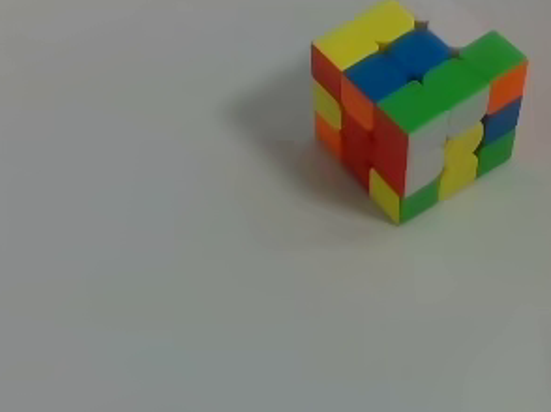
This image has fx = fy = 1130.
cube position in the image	(420, 103)
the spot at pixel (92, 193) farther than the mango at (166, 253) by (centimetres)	No mango in this image
